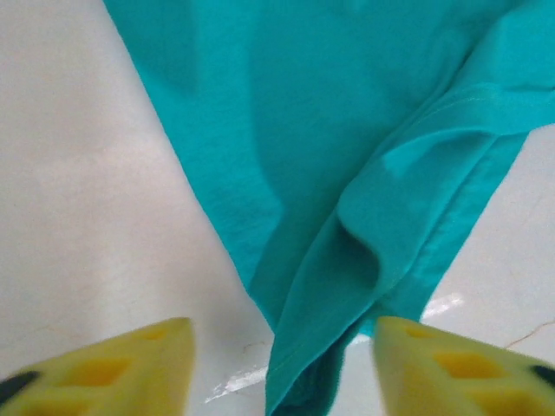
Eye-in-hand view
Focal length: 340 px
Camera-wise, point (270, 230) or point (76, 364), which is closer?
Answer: Point (76, 364).
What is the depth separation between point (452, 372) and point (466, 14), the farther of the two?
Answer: 9.0 cm.
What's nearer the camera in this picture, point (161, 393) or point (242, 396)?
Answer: Point (161, 393).
